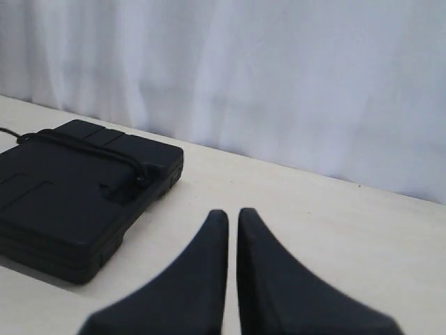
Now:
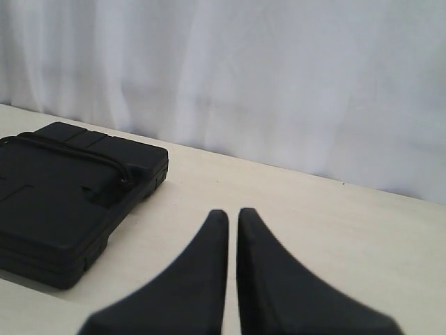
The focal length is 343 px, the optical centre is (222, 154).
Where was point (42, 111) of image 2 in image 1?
[62, 108]
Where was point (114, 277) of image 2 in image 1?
[129, 274]
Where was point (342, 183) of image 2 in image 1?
[358, 186]
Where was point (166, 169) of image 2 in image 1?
[181, 168]
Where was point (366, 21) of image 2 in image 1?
[387, 21]
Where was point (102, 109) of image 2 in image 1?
[120, 108]
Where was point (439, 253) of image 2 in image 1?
out of view
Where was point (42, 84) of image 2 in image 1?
[63, 82]
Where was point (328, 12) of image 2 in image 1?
[348, 13]
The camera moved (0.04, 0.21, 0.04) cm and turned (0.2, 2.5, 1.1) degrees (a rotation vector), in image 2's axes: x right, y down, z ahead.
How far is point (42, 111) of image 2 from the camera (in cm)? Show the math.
Match in image 1: (62, 108)
Lens distortion: small
Corrected for the turn = (62, 108) rotated by (-0.2, -2.5, -1.1) degrees = (43, 112)
Disparity in x = 43 − 42 = 1 px, too small to triangulate
Depth ≈ 82.3 cm
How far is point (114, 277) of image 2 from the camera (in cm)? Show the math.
Match in image 1: (129, 274)
Lens distortion: small
Corrected for the turn = (129, 274) rotated by (-0.2, -2.5, -1.1) degrees = (115, 279)
Disparity in y = 279 − 277 = 2 px, too small to triangulate
Depth ≈ 39.4 cm
